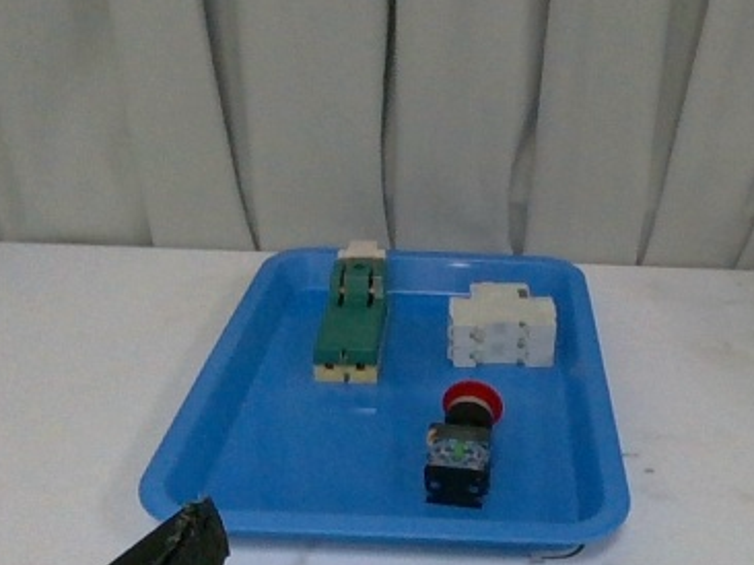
[request] Could you tell me how far to the left or right the blue tray seen at column 297, row 458 is from the fingers in mm?
[reply] 113 left
[request] At what distance from the camera does the blue tray seen at column 297, row 458 appear in mm?
[reply] 503
